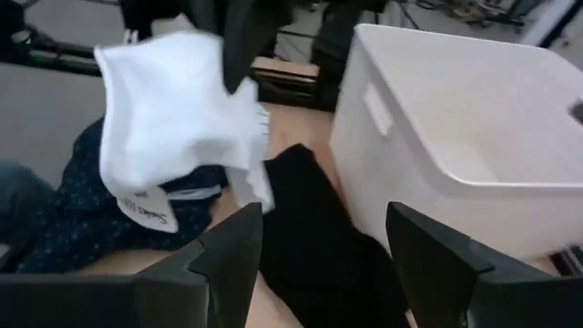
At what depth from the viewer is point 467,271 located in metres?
0.061

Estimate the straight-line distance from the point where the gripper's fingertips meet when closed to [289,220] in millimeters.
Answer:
261

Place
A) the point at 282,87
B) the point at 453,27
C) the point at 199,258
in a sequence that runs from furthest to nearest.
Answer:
the point at 453,27
the point at 282,87
the point at 199,258

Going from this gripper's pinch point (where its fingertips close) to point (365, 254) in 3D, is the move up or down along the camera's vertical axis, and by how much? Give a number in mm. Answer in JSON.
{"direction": "down", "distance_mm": 87}

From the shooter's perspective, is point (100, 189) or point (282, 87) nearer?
point (100, 189)

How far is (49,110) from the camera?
5.282 feet

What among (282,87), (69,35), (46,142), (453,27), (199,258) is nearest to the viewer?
(199,258)

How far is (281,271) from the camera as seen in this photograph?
35.1cm

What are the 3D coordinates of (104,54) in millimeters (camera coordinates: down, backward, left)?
(-55, -145, 95)

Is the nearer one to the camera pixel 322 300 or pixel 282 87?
pixel 322 300

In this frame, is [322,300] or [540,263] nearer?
[322,300]

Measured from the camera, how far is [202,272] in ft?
0.197

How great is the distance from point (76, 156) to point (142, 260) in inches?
6.86

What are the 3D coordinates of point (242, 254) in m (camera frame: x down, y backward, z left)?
(0.024, -0.080, 0.015)

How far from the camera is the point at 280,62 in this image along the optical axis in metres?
0.722

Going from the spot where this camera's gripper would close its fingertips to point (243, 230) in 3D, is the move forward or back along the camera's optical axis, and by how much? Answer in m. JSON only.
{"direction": "back", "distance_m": 0.028}

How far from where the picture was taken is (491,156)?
23.13 inches

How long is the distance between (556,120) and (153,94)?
594mm

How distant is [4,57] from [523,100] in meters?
0.952

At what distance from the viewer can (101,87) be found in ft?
5.911

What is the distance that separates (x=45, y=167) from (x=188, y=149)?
5.521 ft

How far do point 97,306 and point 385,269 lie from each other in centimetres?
34.9

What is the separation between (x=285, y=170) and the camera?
390 mm

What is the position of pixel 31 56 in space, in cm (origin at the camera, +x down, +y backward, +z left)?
(-20.7, -55.3, 50.0)

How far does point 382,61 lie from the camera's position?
47.1cm

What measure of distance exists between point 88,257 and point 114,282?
1.220 ft

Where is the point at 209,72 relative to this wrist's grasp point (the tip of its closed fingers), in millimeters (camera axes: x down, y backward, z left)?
(-69, -50, 58)
